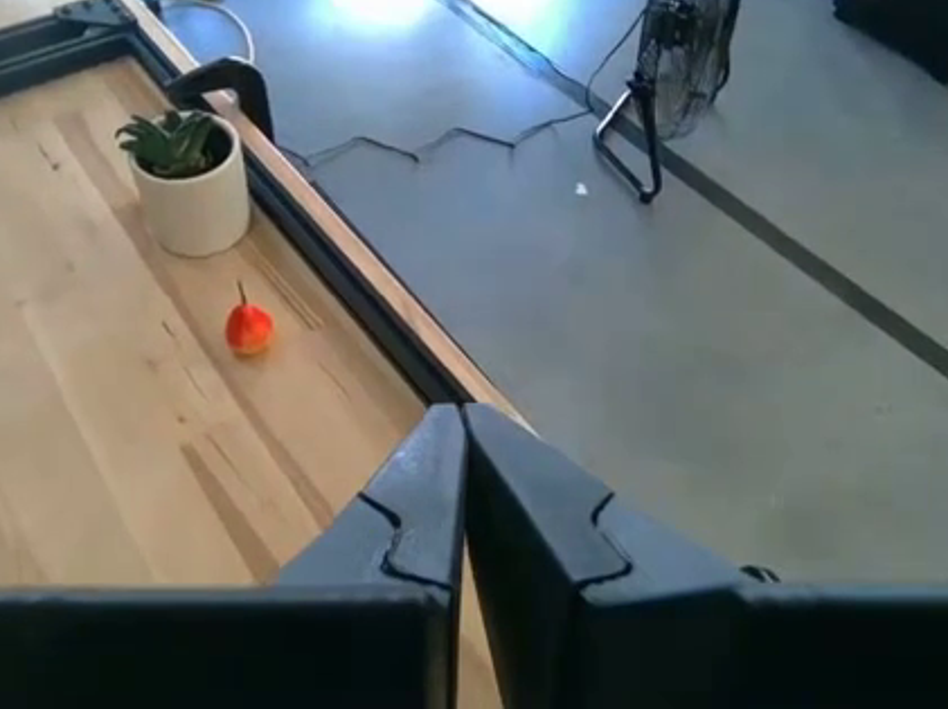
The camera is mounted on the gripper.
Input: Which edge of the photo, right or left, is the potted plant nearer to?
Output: Left
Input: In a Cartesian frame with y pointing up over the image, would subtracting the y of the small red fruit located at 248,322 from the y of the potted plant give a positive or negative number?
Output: Positive
